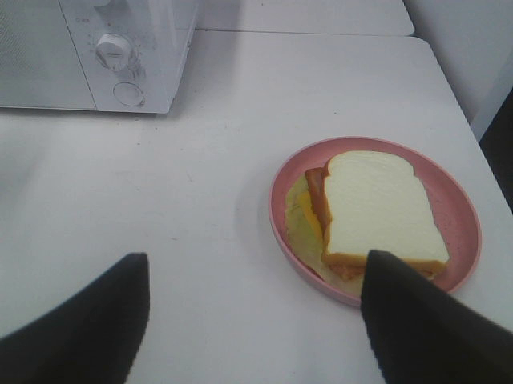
forward gap from the gripper tips along the gripper's pointing direction to the sandwich at [377, 212]:
24.0 centimetres
approach-axis distance from the jaw tips to the round pink plate at [457, 199]:
28.1 centimetres
the round pink plate at [457, 199] left-right offset from the jaws:
right by 21.7 centimetres
L/R of the sandwich at [377, 212] w.r.t. gripper:
right
